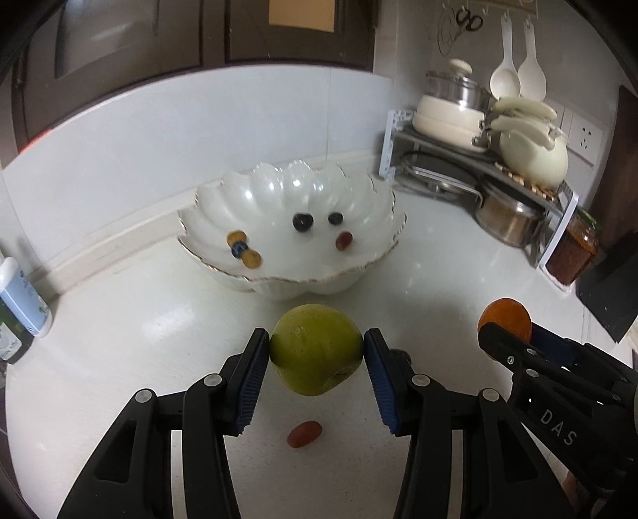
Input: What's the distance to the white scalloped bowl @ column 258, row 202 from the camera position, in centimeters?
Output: 38.2 cm.
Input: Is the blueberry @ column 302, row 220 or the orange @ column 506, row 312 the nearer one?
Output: Looks like the orange.
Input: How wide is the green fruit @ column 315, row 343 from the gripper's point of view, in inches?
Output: That'd be about 1.7 in.
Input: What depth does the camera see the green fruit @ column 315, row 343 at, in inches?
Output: Around 4.1 in.
